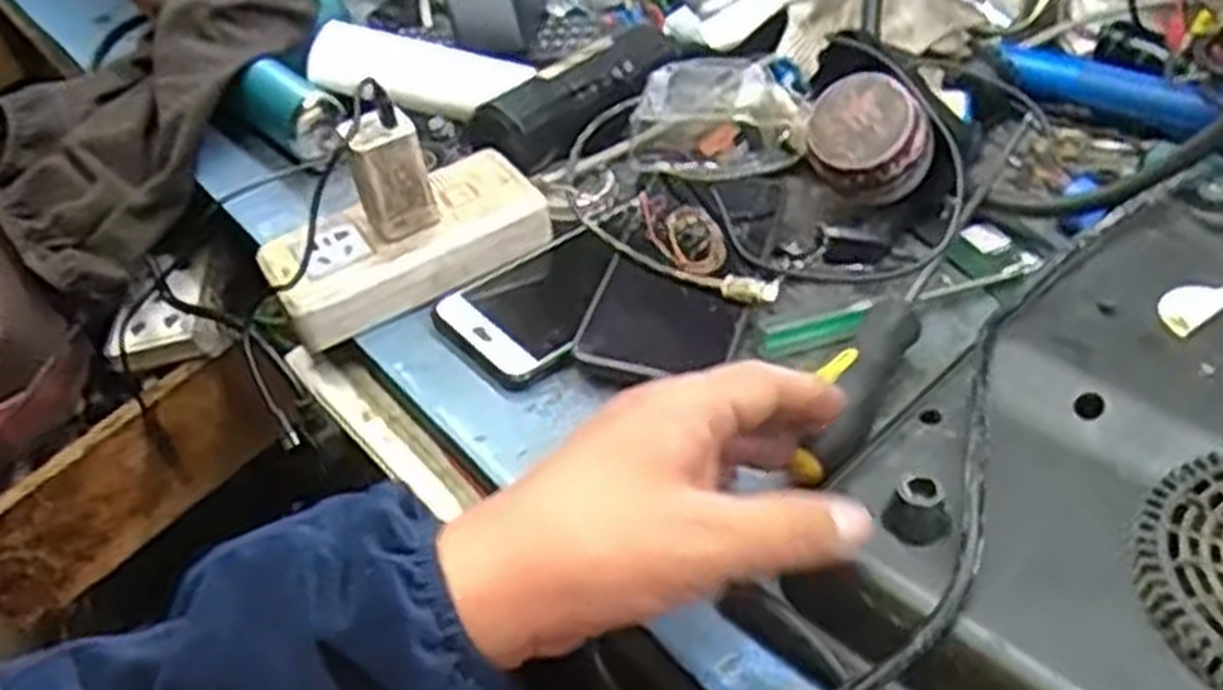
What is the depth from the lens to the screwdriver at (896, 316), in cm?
52.3
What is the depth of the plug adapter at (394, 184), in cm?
56.2
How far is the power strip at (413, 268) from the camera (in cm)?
59.0
